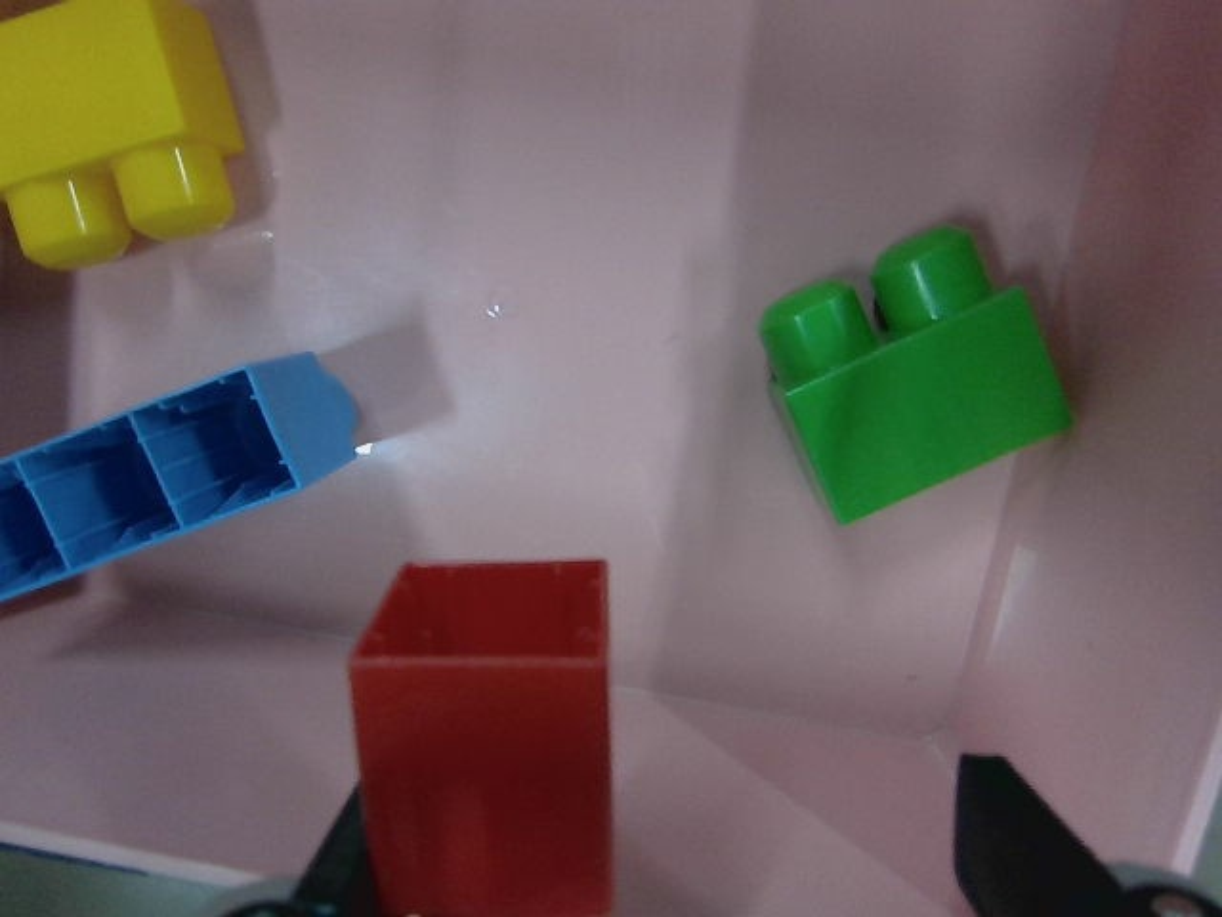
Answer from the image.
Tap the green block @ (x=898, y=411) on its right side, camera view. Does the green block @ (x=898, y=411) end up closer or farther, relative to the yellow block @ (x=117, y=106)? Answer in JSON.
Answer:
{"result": "closer"}
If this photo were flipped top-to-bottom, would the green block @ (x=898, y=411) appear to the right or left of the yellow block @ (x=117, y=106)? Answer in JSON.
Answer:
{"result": "right"}
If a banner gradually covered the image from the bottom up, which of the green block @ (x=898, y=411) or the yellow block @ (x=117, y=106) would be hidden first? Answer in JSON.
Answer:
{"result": "the green block"}
